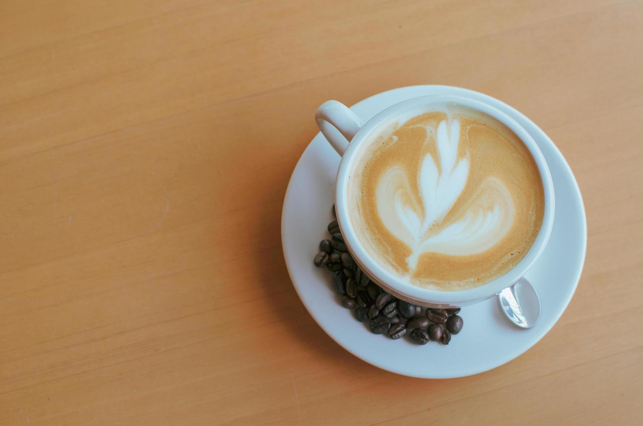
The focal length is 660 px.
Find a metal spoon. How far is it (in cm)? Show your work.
Pixel: (521, 304)
Opposite edges: (512, 285), (530, 327)
Span in the image = √((530 - 512)² + (327 - 285)²) = 46 px
Actual span ≈ 2.3 cm
Distance from the camera = focal length · actual span / span in the image = 660 · 2.3 / 46 = 33.0 cm
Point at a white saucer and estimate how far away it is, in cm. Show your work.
Pixel: (479, 317)
Opposite edges: (281, 230), (572, 291)
Span in the image = √((572 - 281)² + (291 - 230)²) = 297 px
Actual span ≈ 15.3 cm
Distance from the camera = focal length · actual span / span in the image = 660 · 15.3 / 297 = 34.0 cm
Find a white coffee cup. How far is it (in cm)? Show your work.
Pixel: (359, 133)
Opposite edges: (319, 108), (518, 280)
Span in the image = √((518 - 319)² + (280 - 108)²) = 263 px
Actual span ≈ 12.1 cm
Distance from the camera = focal length · actual span / span in the image = 660 · 12.1 / 263 = 30.4 cm
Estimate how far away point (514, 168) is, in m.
0.313
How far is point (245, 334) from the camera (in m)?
0.376
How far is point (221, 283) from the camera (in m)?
0.384
